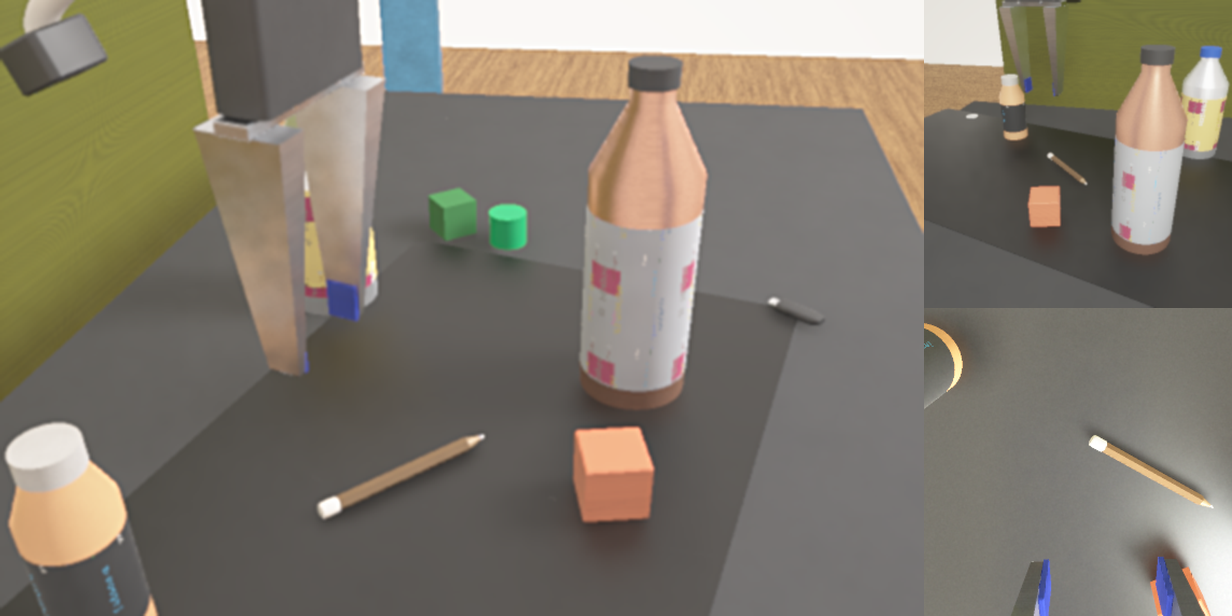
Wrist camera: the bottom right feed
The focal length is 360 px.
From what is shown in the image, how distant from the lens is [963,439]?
0.26 meters

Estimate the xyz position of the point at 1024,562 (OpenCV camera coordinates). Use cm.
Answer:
(-4.4, 8.4, 31.1)

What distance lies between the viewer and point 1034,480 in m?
0.28

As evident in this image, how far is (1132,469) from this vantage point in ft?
0.89

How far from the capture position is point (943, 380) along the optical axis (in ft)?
0.68

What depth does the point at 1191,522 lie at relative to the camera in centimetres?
29.2

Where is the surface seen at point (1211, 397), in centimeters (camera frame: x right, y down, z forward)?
(9.3, -4.6, 24.4)

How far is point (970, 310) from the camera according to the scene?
0.22 m

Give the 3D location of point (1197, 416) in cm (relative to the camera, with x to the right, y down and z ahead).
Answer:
(8.5, -3.3, 25.0)

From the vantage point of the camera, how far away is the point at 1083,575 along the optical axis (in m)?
0.32

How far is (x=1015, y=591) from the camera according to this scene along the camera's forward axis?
12.82 inches

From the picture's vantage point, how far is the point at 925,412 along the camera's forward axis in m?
0.25
